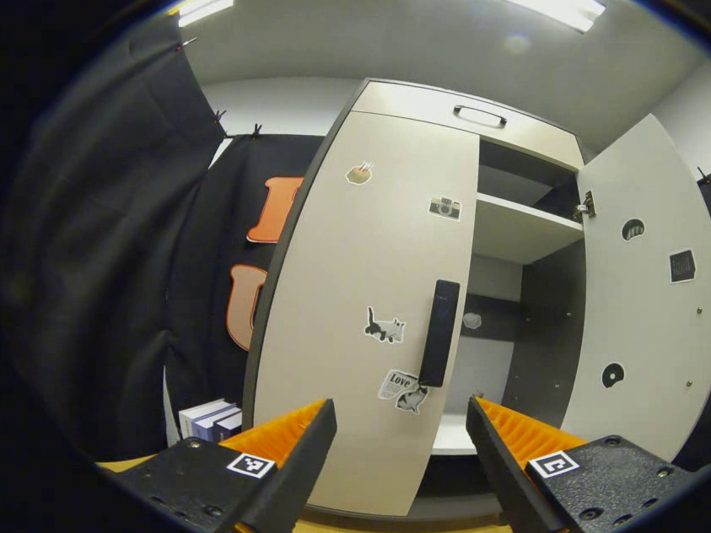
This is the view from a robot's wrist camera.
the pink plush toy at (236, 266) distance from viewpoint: not in this picture
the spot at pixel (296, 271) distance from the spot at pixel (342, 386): 0.19 m
